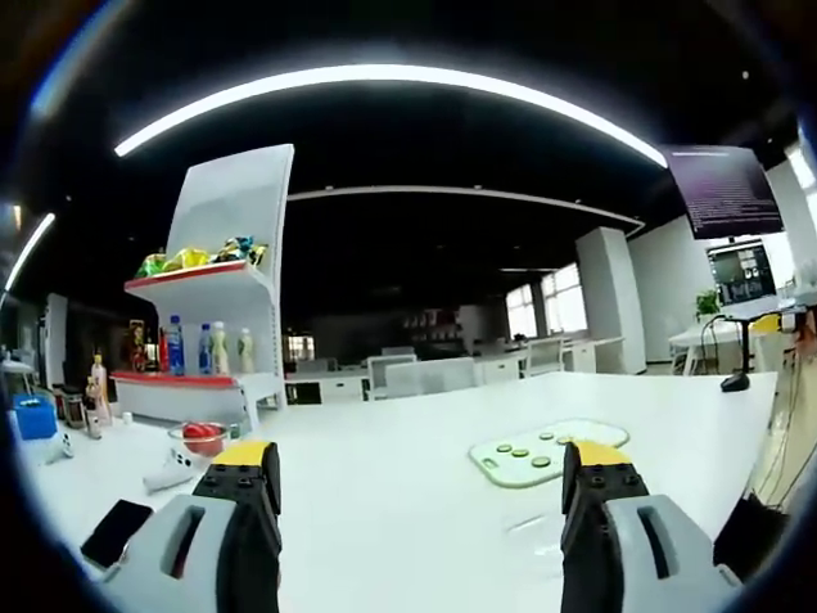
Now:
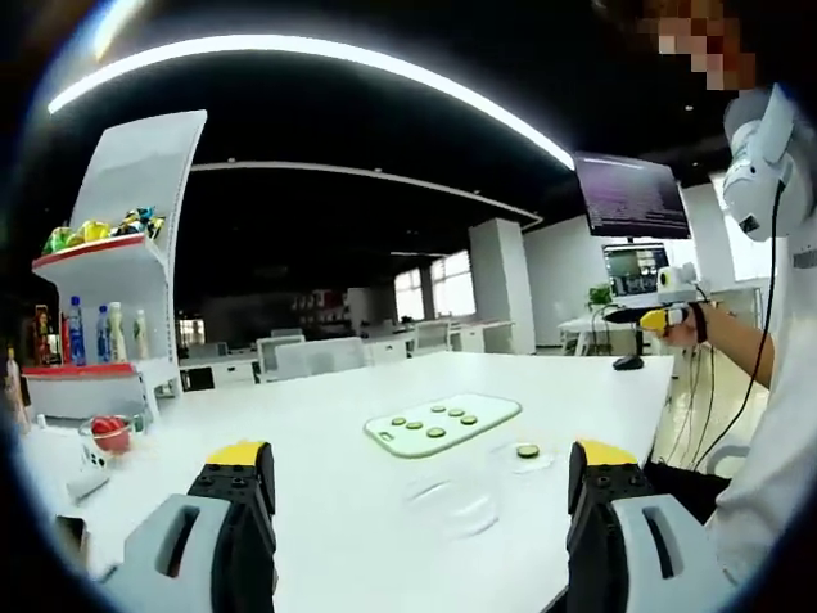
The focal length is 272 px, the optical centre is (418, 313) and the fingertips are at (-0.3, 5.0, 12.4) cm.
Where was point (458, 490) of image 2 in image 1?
[555, 525]
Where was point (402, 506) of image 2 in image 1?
[496, 537]
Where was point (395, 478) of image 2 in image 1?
[493, 508]
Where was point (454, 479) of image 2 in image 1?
[554, 513]
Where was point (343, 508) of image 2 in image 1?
[433, 535]
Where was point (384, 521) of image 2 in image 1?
[473, 552]
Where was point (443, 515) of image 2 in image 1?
[538, 550]
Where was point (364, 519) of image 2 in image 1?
[451, 549]
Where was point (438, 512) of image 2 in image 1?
[533, 546]
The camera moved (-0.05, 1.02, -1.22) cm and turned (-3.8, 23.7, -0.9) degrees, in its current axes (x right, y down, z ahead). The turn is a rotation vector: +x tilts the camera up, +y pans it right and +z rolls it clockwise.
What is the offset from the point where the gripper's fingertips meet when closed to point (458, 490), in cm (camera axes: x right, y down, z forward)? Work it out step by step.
In image 1: (555, 525)
Lens distortion: too large to triangulate
Depth by eye ≈ 26.7 cm
Right of the camera ≈ 4.7 cm
Down from the camera ≈ 20.7 cm
From the fingertips = (right, down, depth) - fingertips = (4.7, 20.7, 26.7) - (-0.3, 5.0, 12.4) = (5.0, 15.7, 14.3) cm
Between the fingers? no
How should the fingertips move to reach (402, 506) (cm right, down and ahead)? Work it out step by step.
In image 1: (496, 537)
Lens distortion: too large to triangulate
Depth by eye ≈ 24.4 cm
Right of the camera ≈ -1.8 cm
Down from the camera ≈ 21.3 cm
From the fingertips = (right, down, depth) - fingertips = (-1.8, 21.3, 24.4) - (-0.3, 5.0, 12.4) = (-1.5, 16.3, 12.0) cm
Between the fingers? no
